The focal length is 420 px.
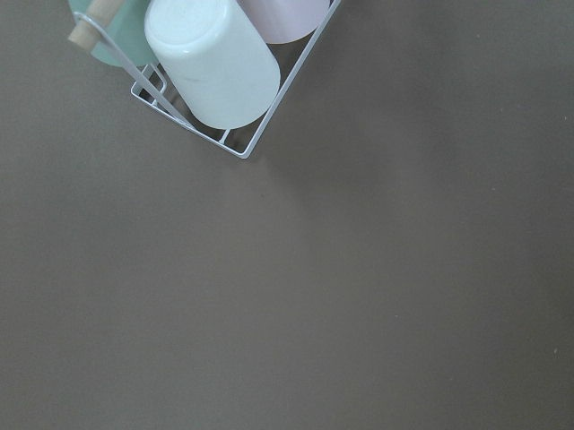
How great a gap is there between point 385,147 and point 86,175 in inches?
11.49

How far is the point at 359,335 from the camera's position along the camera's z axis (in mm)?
368

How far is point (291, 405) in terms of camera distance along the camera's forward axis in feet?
1.203

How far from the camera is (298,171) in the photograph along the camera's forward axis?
39.2 cm

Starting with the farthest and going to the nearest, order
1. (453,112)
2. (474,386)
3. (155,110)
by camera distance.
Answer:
(155,110) > (453,112) > (474,386)

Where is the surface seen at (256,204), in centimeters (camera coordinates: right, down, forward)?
(-2.9, -1.2, 39.2)

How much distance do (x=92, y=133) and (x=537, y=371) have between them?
464mm

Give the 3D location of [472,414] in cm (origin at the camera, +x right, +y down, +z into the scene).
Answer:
(15.6, 16.6, 35.0)

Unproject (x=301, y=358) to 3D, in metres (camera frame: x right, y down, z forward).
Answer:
(0.013, 0.126, 0.371)

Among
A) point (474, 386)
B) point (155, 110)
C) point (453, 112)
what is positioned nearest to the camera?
point (474, 386)

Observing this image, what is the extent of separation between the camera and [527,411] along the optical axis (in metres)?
0.346

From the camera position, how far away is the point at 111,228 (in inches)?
15.91

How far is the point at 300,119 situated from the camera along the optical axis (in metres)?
0.398

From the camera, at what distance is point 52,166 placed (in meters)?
0.419

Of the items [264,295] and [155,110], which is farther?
[155,110]

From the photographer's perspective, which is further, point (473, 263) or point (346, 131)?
point (346, 131)

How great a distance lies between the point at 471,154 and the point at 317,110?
146 millimetres

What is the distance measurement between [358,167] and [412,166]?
49 millimetres

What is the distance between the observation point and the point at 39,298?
1.323ft

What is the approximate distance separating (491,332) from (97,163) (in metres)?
0.398

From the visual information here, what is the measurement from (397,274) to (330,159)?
4.77 inches

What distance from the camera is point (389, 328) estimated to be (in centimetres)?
36.6

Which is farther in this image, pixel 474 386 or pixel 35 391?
pixel 35 391
